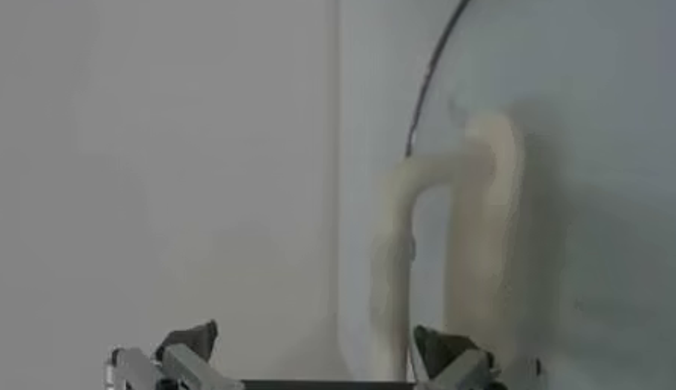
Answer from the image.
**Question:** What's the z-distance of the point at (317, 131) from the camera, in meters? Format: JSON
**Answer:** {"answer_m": 0.544}

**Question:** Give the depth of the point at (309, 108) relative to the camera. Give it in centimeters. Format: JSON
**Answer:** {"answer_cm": 54.0}

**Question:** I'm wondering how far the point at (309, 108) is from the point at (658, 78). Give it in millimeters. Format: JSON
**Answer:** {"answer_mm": 407}

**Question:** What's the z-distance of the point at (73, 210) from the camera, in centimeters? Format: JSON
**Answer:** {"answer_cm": 51.1}

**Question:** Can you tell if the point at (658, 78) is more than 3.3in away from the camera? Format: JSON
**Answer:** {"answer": true}

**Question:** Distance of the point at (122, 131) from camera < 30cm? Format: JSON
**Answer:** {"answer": false}

